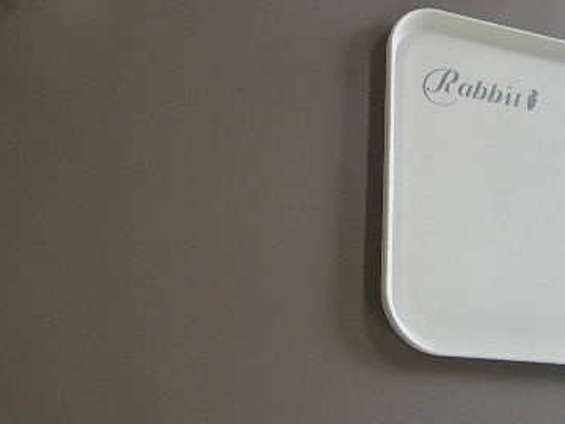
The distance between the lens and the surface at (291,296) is 39.7 cm.
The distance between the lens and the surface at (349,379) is 39.4 cm.
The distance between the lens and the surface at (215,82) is 41.6 cm.
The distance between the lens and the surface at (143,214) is 38.7 cm.
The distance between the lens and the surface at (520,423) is 41.4 cm.
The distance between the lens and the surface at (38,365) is 35.6 cm.
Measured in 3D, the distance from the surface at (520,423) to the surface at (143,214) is 24.0 cm.
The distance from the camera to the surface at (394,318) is 39.8 cm.
